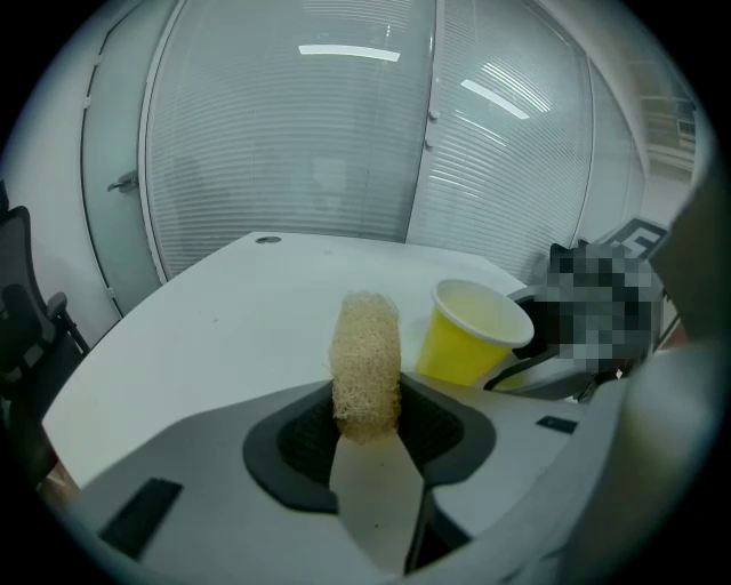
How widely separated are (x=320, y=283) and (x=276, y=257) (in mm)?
136

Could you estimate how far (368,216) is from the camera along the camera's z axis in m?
0.540

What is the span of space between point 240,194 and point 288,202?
0.564 feet

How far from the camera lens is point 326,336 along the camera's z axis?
164mm

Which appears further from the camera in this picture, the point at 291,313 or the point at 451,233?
the point at 451,233

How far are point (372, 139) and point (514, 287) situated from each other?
0.568 meters

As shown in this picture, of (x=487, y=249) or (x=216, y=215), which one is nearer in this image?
(x=216, y=215)

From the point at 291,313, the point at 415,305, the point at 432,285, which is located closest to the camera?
the point at 291,313

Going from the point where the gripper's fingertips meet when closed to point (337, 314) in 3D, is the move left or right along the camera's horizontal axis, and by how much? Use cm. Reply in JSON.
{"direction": "left", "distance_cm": 3.8}

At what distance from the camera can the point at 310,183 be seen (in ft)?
1.537

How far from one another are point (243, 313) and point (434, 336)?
0.631 ft

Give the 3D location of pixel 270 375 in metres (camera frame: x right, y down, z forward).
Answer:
(-0.074, 0.068, 0.117)

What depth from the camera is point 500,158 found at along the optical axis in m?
0.442

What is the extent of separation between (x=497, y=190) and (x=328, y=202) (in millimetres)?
631

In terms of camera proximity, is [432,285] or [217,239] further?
[217,239]

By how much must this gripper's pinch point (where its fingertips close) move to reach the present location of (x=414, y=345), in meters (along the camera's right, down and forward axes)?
(0.043, 0.004, 0.057)

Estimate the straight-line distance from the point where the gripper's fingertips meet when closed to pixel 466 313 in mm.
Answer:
83

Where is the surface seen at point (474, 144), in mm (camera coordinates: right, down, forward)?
(377, -495, 423)

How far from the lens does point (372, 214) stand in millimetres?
538

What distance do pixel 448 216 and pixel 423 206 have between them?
107 millimetres

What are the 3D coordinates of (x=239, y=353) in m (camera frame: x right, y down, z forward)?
(-0.110, 0.057, 0.127)

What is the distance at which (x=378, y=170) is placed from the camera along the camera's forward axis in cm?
46.8

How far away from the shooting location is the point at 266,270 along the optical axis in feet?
0.868

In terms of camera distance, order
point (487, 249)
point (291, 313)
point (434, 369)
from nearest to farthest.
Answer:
point (434, 369)
point (291, 313)
point (487, 249)

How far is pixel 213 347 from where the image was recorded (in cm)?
12.4

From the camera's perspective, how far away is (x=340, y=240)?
1.512 ft
